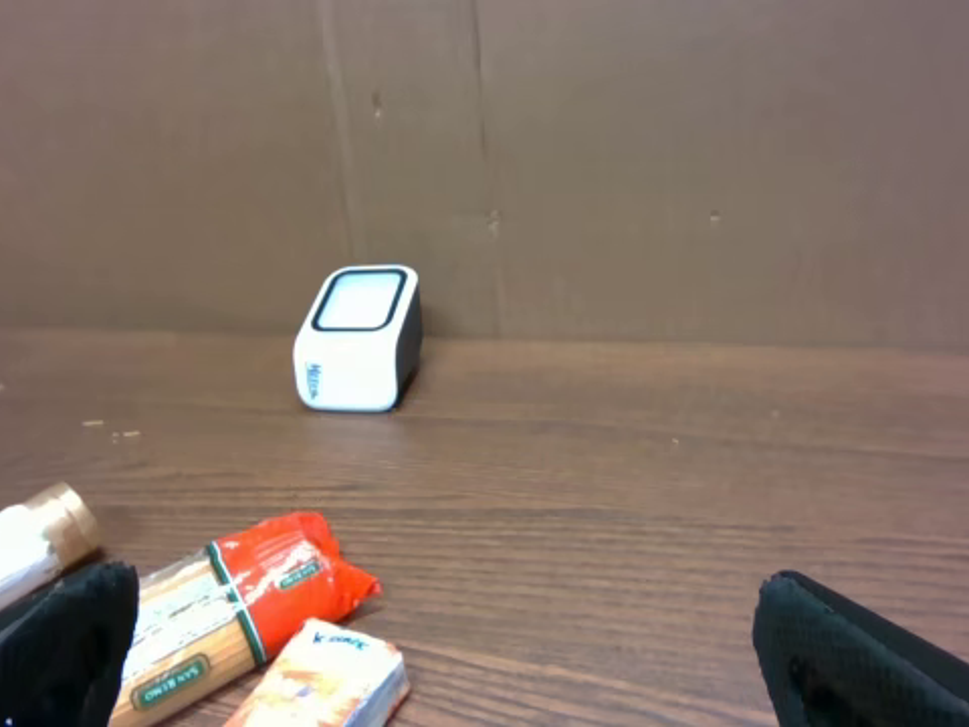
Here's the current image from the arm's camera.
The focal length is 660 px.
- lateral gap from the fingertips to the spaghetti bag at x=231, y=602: Left: 10.4 cm.
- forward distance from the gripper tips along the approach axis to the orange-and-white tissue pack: 11.9 cm.
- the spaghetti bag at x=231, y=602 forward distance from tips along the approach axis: 16.4 cm.
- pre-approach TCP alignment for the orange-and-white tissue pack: Left: 4.7 cm, then down: 16.4 cm.
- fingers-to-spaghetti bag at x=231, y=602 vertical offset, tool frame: Down: 16.5 cm.
